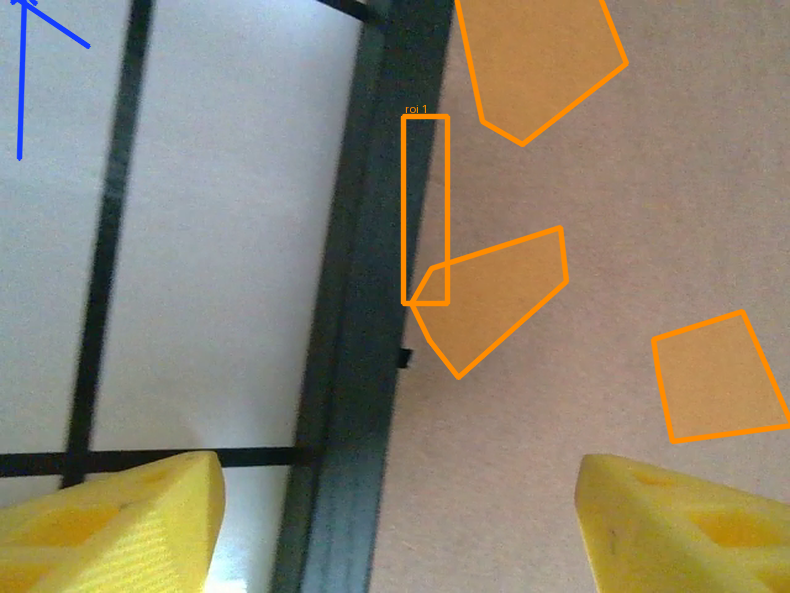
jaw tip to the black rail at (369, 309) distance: 0.03 m
